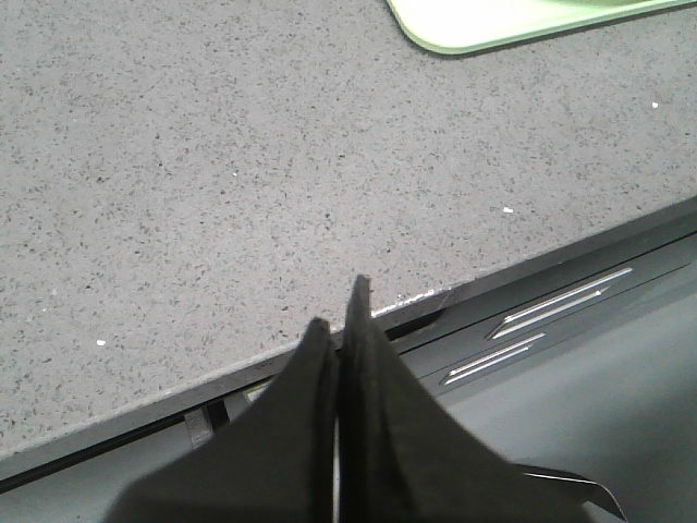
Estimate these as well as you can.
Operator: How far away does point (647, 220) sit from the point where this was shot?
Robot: Approx. 325 millimetres
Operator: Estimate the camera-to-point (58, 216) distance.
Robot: Approx. 288 millimetres
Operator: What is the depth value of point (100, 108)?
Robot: Approx. 323 millimetres
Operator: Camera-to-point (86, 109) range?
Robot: Approx. 322 millimetres
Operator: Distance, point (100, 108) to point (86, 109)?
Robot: Approx. 8 millimetres
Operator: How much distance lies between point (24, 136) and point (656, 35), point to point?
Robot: Approx. 423 millimetres
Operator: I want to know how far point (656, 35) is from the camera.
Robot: Approx. 385 millimetres
